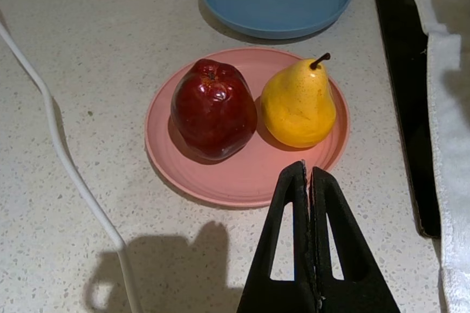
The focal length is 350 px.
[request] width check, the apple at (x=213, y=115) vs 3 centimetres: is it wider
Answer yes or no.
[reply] yes
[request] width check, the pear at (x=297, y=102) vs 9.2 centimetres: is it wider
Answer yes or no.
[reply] no
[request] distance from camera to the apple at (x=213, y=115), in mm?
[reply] 272 millimetres
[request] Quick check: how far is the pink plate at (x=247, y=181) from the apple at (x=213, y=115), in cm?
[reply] 7.2 centimetres
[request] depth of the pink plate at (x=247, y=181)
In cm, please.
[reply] 31.7 centimetres
